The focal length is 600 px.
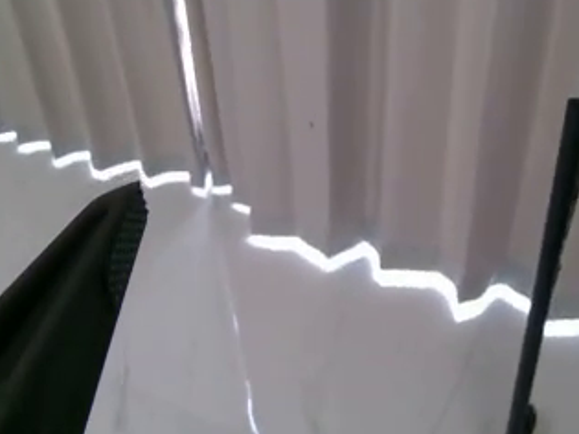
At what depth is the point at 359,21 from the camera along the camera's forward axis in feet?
3.886

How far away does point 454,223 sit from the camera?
4.285 ft

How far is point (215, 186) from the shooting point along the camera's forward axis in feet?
5.592

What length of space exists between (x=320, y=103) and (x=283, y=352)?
535 mm

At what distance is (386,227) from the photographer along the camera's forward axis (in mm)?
1408

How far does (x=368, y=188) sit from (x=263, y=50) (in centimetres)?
40.0

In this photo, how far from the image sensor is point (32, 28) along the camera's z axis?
5.417 feet

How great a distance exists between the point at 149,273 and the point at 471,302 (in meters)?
0.769

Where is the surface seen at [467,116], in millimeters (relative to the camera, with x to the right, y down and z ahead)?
(360, -200, 1174)

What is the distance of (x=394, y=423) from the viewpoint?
1103 millimetres

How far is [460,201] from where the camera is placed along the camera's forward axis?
1271 millimetres

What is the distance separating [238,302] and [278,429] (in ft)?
1.114

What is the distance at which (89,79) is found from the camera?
1.670 m

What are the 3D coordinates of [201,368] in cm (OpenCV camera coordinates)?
(-18.0, 31.7, 125.3)

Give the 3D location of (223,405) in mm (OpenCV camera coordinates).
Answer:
(-127, 372, 1181)

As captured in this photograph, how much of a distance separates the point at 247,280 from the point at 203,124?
44.7 centimetres

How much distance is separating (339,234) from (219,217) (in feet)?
1.117

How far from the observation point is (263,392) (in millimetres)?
1199
